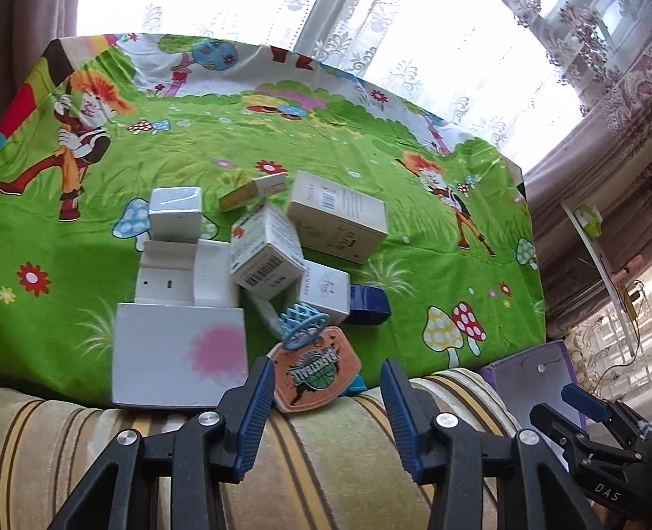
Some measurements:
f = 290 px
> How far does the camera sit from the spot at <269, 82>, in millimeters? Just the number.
498
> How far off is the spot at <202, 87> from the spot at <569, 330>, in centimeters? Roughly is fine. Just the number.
206
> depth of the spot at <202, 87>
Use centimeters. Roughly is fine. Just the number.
42
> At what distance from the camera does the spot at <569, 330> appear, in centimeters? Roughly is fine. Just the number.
129
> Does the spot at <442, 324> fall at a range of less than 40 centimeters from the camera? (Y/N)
Y
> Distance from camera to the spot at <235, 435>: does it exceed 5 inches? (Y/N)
N
